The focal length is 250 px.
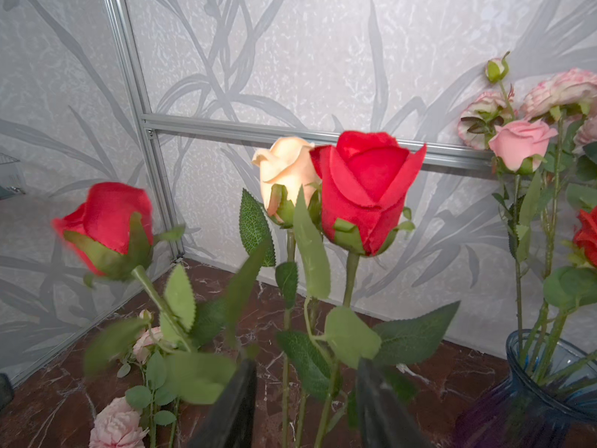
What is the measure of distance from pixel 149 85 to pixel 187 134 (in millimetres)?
143

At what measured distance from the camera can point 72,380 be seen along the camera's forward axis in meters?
0.490

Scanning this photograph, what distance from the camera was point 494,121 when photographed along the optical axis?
37.0cm

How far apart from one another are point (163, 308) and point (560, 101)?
1.463 feet

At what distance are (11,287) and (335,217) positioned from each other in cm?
72.3

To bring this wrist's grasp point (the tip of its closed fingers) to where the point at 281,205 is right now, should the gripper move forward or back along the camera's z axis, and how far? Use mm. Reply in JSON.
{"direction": "forward", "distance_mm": 74}

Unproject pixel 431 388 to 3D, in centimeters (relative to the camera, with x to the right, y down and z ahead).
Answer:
(25.5, 29.5, 47.4)

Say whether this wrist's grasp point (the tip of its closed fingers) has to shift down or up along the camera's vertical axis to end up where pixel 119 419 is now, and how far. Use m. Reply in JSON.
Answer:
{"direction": "down", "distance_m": 0.203}

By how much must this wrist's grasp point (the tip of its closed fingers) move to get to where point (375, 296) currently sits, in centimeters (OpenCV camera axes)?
(19.5, 12.1, 53.9)

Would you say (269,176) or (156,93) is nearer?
(269,176)

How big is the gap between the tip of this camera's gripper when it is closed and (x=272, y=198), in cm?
10.1

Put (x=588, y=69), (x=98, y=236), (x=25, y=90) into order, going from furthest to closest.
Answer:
(x=25, y=90) > (x=588, y=69) > (x=98, y=236)

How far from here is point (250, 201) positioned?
0.185 meters

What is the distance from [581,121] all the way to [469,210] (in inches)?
8.01

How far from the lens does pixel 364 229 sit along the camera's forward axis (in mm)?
126

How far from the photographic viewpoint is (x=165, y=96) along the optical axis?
0.642 metres

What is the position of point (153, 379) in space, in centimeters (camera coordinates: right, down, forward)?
(-24.4, 24.6, 42.8)

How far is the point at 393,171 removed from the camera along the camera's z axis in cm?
12.4

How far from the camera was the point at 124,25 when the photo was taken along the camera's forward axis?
1.923 feet

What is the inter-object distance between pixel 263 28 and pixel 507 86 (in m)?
0.429

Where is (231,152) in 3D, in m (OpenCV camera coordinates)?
(-0.166, -0.167, 0.635)

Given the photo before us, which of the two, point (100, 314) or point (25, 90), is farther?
point (100, 314)

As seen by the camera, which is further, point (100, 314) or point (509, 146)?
point (100, 314)

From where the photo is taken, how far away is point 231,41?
52.2cm

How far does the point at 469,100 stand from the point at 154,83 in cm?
69.2

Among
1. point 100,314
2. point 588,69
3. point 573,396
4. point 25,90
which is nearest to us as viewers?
point 573,396

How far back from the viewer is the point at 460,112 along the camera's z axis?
16.44 inches
